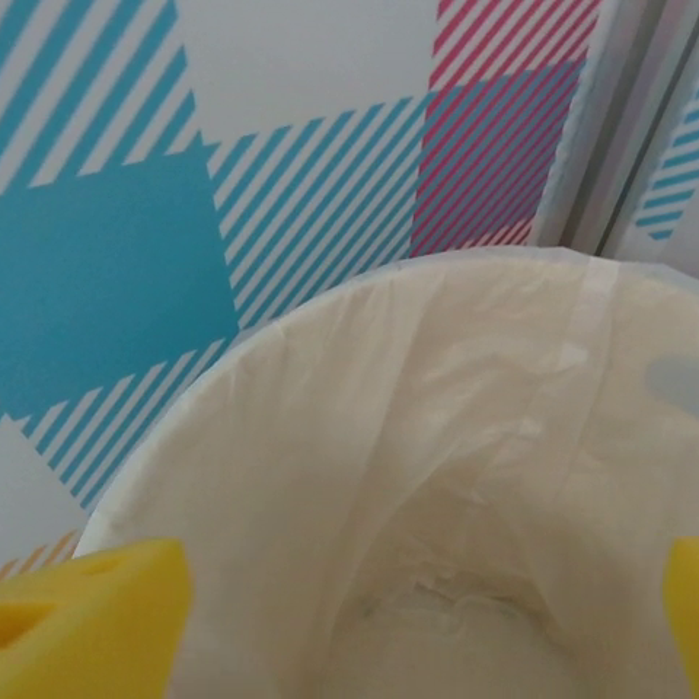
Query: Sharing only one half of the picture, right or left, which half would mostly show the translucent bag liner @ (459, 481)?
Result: right
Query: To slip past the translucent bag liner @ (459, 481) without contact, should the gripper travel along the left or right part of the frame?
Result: left
